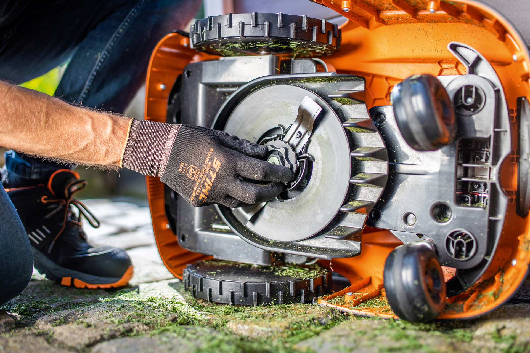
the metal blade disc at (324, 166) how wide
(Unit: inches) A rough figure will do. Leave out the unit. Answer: 8
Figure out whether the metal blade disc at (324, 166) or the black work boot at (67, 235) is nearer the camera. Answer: metal blade disc
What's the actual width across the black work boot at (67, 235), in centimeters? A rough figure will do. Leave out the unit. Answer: 12
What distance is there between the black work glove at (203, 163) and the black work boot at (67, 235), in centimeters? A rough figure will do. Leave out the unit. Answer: 33
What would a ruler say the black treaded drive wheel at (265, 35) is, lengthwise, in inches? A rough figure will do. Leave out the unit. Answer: 8
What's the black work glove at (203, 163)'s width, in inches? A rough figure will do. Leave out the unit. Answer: 4
